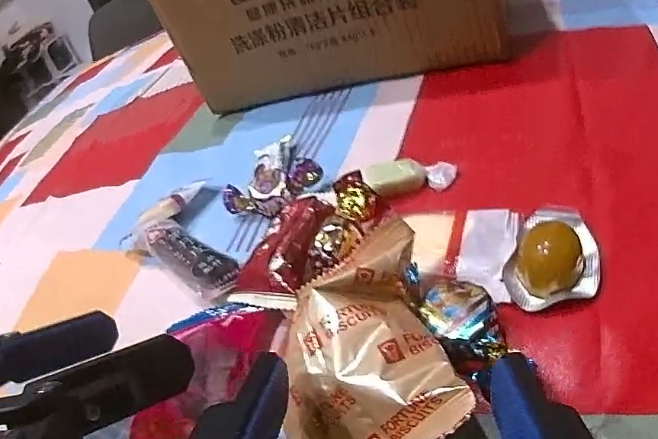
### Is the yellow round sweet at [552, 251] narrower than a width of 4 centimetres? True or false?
True

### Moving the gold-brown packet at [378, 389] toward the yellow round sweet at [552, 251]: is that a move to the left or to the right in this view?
Right

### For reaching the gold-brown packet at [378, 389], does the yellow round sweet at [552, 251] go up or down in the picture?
Down

